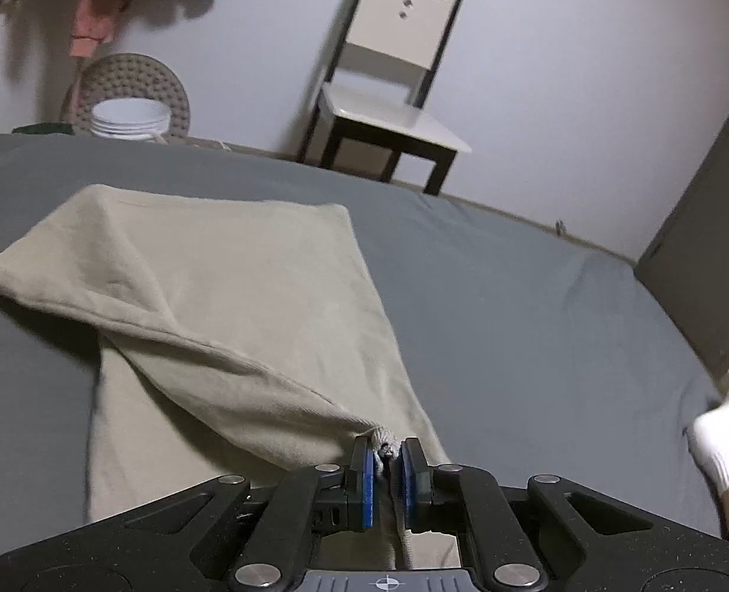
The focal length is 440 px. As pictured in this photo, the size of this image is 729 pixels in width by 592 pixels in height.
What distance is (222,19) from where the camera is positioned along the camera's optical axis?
1.223m

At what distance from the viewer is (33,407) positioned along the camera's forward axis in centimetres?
19.2

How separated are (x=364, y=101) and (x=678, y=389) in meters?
1.148

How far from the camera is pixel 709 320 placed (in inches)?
71.27

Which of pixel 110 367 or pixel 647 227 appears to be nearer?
pixel 110 367

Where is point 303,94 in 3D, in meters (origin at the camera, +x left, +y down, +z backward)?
(0.221, -0.719, -1.463)

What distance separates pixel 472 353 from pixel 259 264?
18.7cm

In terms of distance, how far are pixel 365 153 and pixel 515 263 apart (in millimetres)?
1197

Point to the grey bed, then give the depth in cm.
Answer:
(536, 311), 45.8 cm

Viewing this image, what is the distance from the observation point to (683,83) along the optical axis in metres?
1.591

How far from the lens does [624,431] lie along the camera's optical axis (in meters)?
0.353

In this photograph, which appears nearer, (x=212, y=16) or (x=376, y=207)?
(x=376, y=207)

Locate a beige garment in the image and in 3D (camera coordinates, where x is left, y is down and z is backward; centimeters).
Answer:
(223, 287), at (9.9, -0.7, -30.3)

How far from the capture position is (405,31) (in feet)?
4.302

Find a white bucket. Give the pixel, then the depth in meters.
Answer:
[131, 110], 1.090 meters

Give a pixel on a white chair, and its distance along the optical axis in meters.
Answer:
(396,33), 1.309 meters

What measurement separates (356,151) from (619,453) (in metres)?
1.461

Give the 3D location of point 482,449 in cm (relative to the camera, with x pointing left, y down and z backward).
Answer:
(-8.0, 10.3, -28.2)

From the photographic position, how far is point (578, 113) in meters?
1.663

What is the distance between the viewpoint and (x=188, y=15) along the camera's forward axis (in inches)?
46.44

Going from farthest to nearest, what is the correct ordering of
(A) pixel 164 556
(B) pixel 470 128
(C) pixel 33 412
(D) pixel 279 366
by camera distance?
(B) pixel 470 128 > (D) pixel 279 366 > (C) pixel 33 412 > (A) pixel 164 556
